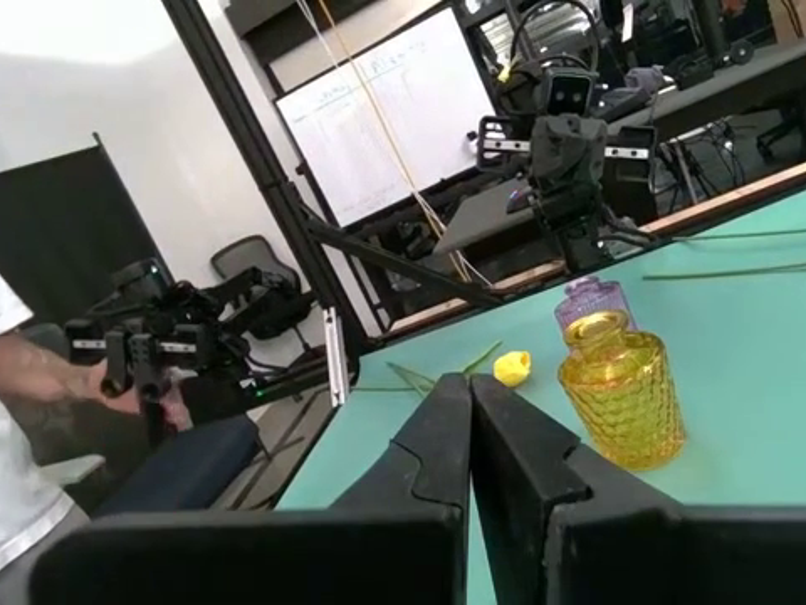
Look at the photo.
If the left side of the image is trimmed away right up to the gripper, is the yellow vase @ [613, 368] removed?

no

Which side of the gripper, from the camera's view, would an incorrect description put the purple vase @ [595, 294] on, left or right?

left

